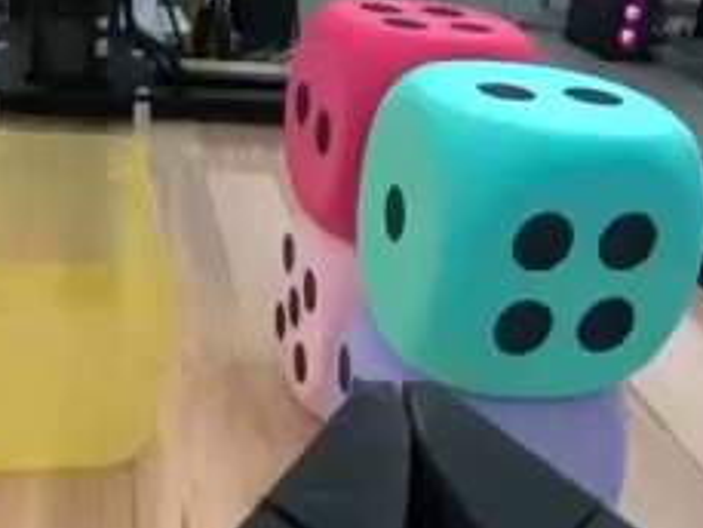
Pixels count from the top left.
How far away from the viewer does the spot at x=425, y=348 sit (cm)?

27.9 centimeters

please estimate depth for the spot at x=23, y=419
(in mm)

338 millimeters

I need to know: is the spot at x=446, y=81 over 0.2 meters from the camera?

yes

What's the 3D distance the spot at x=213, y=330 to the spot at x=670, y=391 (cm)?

21.3 centimeters

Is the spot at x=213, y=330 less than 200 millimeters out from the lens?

no

